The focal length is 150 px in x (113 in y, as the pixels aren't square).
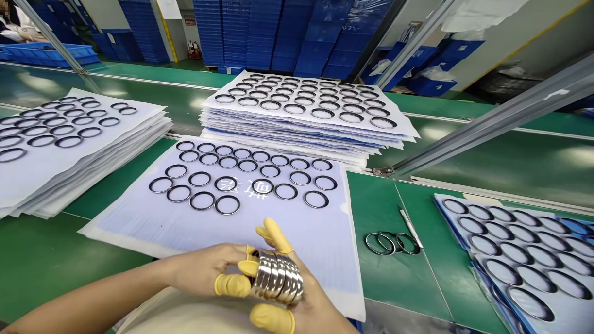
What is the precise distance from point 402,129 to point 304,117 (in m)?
0.22

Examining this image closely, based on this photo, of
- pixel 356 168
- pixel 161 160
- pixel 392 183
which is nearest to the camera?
pixel 161 160

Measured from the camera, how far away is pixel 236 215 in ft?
1.00

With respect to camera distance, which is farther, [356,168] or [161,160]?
[356,168]

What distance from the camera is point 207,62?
3069 mm

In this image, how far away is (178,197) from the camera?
285 mm

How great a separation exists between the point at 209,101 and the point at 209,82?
96.8 centimetres

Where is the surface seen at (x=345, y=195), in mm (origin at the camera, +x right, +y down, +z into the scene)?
(107, 91, 430)

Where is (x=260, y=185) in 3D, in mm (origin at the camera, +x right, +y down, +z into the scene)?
(-92, 61, 377)

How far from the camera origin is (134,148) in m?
0.37

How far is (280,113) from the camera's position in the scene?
0.37m

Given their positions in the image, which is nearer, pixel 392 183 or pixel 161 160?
pixel 161 160

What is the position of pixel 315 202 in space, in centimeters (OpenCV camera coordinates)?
(3.4, 10.8, 38.8)

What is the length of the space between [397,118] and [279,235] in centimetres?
45.8

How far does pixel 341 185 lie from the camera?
0.45m

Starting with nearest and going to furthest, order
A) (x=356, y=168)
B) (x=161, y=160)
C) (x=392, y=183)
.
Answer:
(x=161, y=160), (x=356, y=168), (x=392, y=183)

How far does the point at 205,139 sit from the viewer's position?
0.42 meters

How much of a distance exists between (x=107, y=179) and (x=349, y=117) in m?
0.73

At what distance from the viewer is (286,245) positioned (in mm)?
207

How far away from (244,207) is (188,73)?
1579mm

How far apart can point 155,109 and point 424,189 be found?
984 millimetres

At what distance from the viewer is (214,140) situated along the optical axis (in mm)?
427
